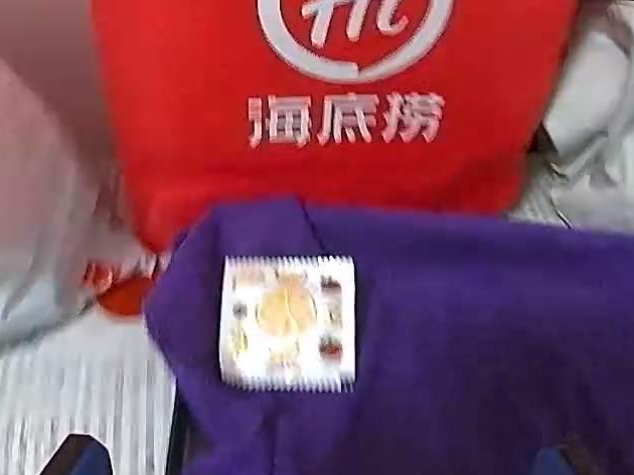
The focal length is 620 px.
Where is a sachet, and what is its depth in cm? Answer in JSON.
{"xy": [289, 322], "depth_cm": 29.7}
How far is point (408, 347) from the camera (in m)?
0.314
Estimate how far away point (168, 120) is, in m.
0.282
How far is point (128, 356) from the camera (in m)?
0.302
